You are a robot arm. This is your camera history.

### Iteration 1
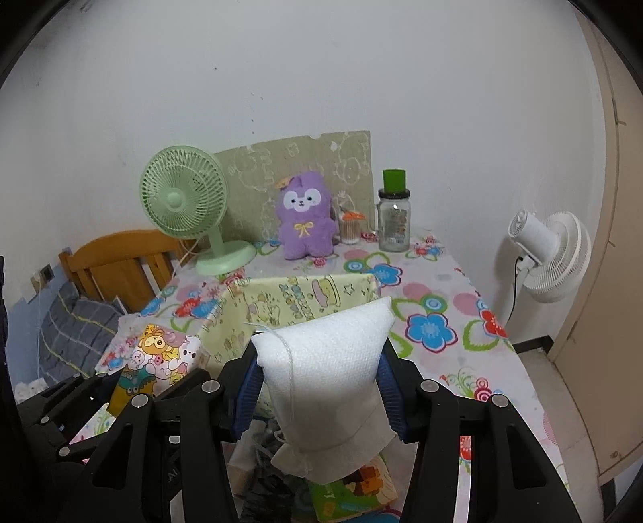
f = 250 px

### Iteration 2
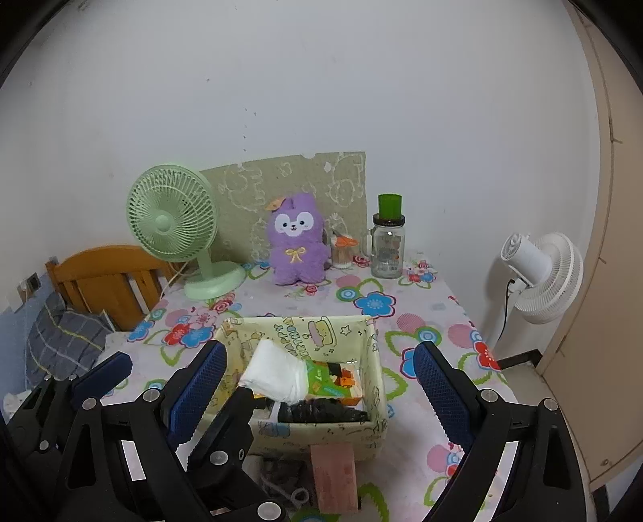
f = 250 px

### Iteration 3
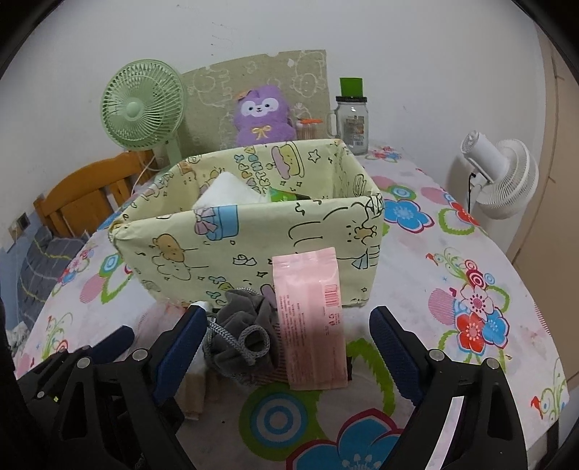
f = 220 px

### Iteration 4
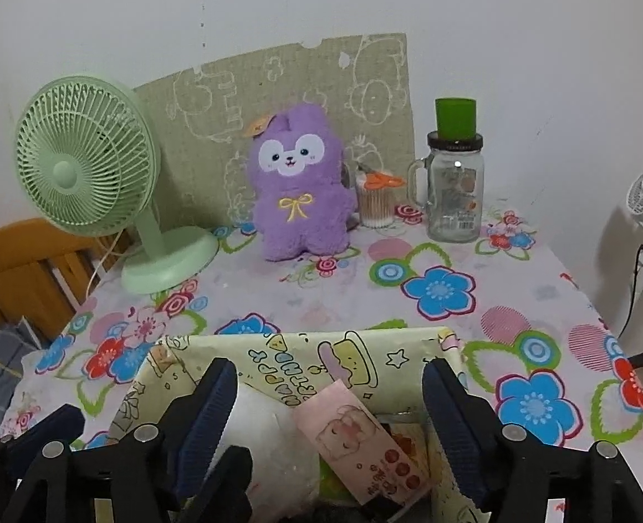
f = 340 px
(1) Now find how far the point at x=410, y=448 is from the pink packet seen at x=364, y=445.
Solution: As the crow flies, the pink packet seen at x=364, y=445 to the point at x=410, y=448 is 34 mm.
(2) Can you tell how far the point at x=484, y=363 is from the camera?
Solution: The point at x=484, y=363 has a depth from the camera of 267 mm.
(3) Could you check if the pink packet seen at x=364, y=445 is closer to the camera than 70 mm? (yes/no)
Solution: No
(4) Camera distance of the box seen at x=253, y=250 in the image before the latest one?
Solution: The camera depth at the box seen at x=253, y=250 in the image before the latest one is 134 mm.
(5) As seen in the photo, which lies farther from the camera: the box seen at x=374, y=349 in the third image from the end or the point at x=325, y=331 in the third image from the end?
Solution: Of the box seen at x=374, y=349 in the third image from the end and the point at x=325, y=331 in the third image from the end, the more distant from the viewpoint is the point at x=325, y=331 in the third image from the end.
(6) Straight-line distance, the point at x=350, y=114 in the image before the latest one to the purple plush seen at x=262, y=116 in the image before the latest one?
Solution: Measured point to point, the point at x=350, y=114 in the image before the latest one and the purple plush seen at x=262, y=116 in the image before the latest one are 195 mm apart.
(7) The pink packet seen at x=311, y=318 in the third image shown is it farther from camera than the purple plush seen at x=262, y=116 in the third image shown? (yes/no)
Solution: No
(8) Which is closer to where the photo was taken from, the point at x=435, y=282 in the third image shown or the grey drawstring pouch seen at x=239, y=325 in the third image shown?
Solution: Depth-wise, of the point at x=435, y=282 in the third image shown and the grey drawstring pouch seen at x=239, y=325 in the third image shown, the nearer is the grey drawstring pouch seen at x=239, y=325 in the third image shown.
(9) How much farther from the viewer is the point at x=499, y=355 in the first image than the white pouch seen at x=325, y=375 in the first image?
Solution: The range offset of the point at x=499, y=355 in the first image beyond the white pouch seen at x=325, y=375 in the first image is 168 mm.
